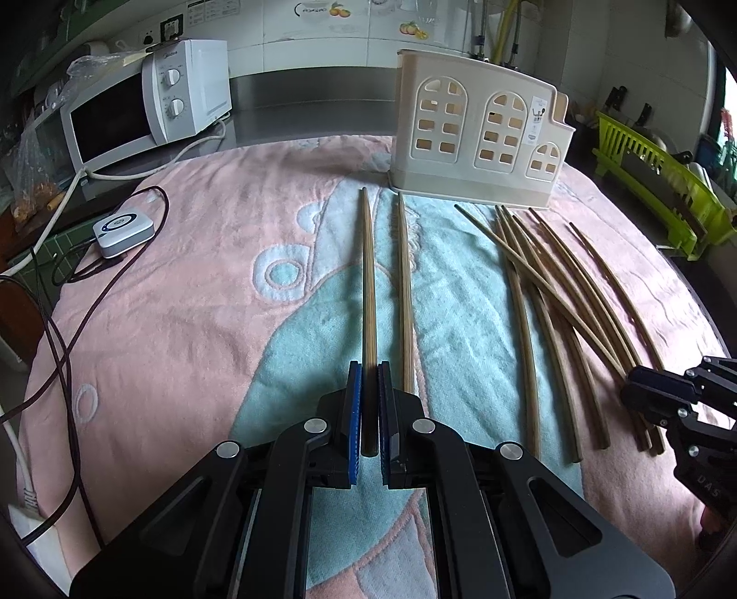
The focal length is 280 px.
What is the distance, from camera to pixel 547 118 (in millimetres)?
194

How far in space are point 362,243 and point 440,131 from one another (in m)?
0.13

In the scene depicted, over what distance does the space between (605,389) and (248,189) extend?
1.160 feet

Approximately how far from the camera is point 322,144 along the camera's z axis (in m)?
0.36

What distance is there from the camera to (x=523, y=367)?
0.469ft

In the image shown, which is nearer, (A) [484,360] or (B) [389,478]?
(B) [389,478]

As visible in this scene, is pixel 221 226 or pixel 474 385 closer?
pixel 474 385

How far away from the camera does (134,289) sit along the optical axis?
6.36 inches

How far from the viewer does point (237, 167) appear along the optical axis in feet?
1.00

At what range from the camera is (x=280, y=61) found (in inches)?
24.53

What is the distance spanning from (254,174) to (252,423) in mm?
276

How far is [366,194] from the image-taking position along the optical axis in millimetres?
256

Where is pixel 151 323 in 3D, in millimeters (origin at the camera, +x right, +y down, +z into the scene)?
(-144, 16, 144)

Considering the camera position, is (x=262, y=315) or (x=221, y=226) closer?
(x=262, y=315)

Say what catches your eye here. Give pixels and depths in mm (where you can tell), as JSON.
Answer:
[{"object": "white microwave", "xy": [148, 106]}, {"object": "pink-and-teal towel", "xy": [194, 304], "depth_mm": 157}, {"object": "cream utensil holder", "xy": [479, 138], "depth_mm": 219}]

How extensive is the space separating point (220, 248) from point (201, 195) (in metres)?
0.12

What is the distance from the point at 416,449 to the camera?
7.4 centimetres

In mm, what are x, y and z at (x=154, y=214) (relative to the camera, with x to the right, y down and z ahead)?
(-236, -91, 232)
